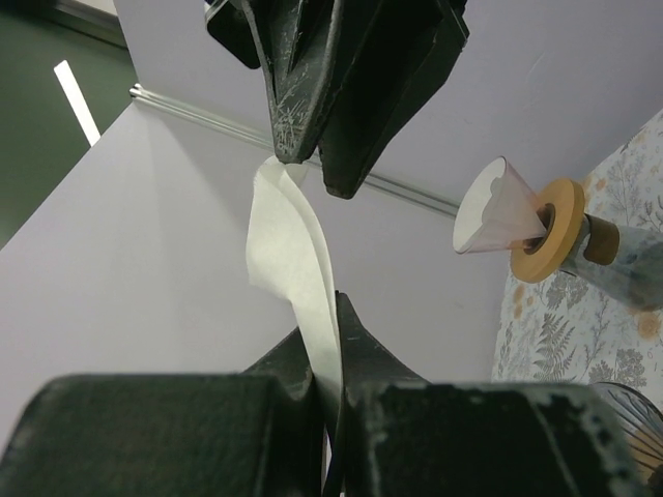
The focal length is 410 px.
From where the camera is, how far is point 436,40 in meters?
0.151

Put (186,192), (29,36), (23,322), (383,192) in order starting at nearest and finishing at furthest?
(23,322)
(186,192)
(383,192)
(29,36)

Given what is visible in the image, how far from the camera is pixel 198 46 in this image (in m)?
0.785

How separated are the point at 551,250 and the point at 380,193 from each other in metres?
0.554

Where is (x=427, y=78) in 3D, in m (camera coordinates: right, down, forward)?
(0.034, -0.066, 0.155)

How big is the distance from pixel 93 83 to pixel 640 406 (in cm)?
272.0

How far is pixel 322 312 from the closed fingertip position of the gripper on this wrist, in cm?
4.6

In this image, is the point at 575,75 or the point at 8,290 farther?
the point at 8,290

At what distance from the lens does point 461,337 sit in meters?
0.793

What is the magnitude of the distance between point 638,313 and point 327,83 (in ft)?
1.609

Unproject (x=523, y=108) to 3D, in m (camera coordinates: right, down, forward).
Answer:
(0.314, -0.239, 0.680)

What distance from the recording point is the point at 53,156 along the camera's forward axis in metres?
2.209

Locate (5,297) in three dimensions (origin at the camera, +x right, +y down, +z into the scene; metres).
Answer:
(-0.581, 0.084, 0.702)

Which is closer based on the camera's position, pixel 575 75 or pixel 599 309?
pixel 599 309

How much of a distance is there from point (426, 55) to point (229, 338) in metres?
0.661

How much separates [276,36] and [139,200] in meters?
0.781

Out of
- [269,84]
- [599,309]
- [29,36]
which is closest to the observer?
[269,84]

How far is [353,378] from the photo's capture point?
0.075 meters

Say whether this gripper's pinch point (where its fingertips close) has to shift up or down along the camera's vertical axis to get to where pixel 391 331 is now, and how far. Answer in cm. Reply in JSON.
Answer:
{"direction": "down", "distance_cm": 13.8}

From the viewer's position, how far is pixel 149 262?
77.0 cm

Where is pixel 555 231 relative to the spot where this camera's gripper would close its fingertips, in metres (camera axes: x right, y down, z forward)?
(0.222, -0.038, 0.258)

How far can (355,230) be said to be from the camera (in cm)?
87.2

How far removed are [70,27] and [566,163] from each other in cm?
250.1

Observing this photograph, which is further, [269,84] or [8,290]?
[8,290]

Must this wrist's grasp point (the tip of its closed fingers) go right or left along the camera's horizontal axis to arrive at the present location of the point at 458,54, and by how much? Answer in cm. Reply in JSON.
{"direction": "right", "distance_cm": 5.1}

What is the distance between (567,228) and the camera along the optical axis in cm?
38.8

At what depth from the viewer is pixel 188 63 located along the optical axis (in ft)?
2.721
